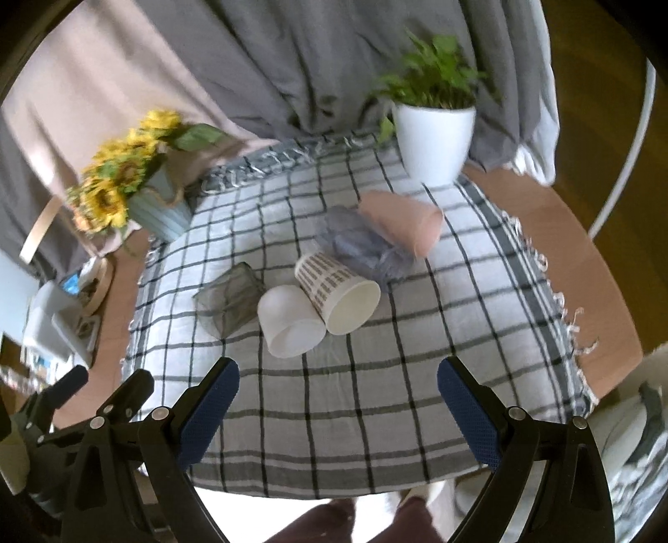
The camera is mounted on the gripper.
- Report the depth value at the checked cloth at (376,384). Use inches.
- Around 10.4 in.
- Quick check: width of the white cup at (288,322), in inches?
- Around 2.4 in.
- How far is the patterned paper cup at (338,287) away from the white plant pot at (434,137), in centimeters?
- Around 27.3 cm.
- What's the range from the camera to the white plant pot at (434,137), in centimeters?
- Around 31.9 cm.
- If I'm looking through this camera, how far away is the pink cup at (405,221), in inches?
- Around 11.6 in.
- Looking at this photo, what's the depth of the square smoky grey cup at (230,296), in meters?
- Around 0.356 m.
